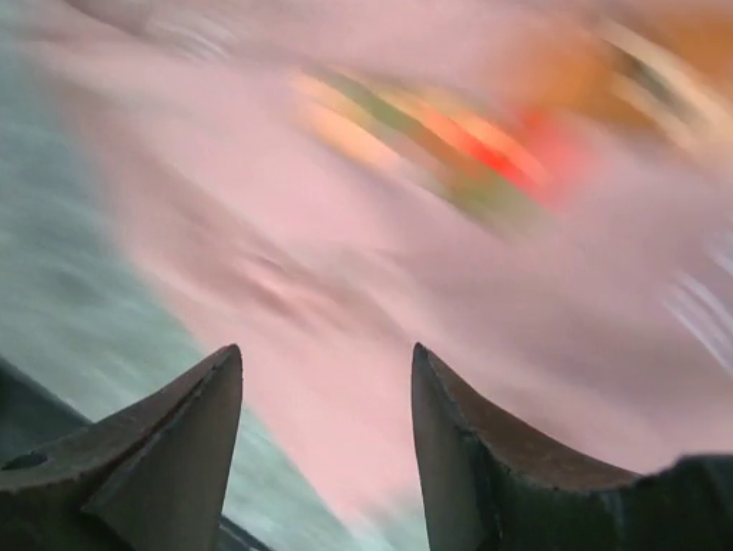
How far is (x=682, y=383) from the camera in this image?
0.226m

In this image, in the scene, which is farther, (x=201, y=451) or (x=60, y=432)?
(x=60, y=432)

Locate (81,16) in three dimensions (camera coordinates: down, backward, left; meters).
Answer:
(-0.126, -0.270, 0.139)

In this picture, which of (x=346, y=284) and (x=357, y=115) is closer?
(x=357, y=115)

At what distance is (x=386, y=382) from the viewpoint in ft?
0.874

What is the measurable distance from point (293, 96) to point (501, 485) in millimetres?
213

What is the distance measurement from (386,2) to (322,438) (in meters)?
0.204

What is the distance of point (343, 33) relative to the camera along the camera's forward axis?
231 millimetres

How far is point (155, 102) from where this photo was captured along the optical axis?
26.9cm

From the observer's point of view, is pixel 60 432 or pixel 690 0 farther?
pixel 60 432

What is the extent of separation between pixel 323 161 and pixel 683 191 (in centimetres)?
14.1

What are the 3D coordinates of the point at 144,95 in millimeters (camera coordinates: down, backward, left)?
(-87, -270, 108)

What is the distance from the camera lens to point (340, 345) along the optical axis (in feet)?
0.885

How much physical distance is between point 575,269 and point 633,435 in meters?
0.075

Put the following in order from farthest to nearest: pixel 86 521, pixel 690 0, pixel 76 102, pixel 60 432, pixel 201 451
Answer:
pixel 60 432 → pixel 76 102 → pixel 690 0 → pixel 201 451 → pixel 86 521

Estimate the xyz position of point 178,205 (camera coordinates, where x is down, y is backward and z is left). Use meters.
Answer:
(-0.035, -0.279, 0.094)

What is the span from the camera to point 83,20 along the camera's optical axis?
0.270 m

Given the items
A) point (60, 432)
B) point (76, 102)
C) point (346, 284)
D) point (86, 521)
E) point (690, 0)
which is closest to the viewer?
point (86, 521)

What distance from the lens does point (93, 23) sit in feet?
0.880

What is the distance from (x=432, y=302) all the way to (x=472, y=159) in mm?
63

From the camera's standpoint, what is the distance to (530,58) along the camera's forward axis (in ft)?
0.697

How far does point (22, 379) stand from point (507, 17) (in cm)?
34.6

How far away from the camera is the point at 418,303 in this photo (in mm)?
252
